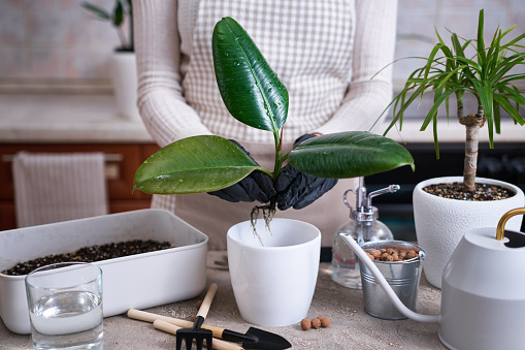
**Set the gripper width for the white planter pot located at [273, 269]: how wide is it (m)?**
roughly 0.12 m

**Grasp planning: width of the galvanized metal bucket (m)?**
roughly 0.08 m

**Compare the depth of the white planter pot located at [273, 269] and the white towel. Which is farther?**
the white towel

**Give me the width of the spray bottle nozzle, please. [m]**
roughly 0.08 m

